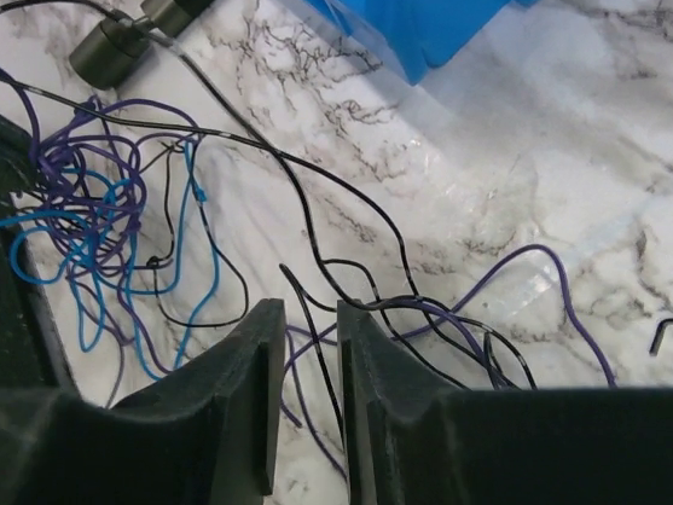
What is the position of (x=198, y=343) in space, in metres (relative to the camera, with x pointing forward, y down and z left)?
(0.223, 0.043, 0.065)

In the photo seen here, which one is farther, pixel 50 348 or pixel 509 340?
pixel 50 348

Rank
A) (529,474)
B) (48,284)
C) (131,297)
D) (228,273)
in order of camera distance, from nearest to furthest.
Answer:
(529,474) → (228,273) → (131,297) → (48,284)

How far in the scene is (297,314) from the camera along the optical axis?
205 millimetres

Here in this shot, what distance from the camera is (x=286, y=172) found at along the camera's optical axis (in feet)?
0.737

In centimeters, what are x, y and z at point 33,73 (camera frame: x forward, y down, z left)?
(33.4, -12.9, 21.9)

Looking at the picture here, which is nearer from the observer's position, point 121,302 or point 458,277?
point 458,277

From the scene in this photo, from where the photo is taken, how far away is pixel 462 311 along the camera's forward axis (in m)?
0.178

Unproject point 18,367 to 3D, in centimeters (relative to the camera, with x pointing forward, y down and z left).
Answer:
(27.0, 6.7, 18.4)

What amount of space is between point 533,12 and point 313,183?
0.381ft

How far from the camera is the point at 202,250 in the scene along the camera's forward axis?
235mm

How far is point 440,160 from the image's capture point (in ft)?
0.642

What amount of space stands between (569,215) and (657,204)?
0.027 meters

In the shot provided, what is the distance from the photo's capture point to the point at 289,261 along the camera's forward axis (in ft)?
0.700

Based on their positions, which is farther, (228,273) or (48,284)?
(48,284)

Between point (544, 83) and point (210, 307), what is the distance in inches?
6.83

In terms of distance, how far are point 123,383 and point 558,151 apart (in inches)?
8.81

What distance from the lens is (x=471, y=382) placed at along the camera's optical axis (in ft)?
0.563

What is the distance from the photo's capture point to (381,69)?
8.54 inches

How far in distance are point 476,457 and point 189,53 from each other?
0.949 feet

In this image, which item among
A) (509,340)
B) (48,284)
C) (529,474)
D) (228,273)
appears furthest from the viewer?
(48,284)

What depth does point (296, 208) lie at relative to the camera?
218mm

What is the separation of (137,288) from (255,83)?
0.405 feet
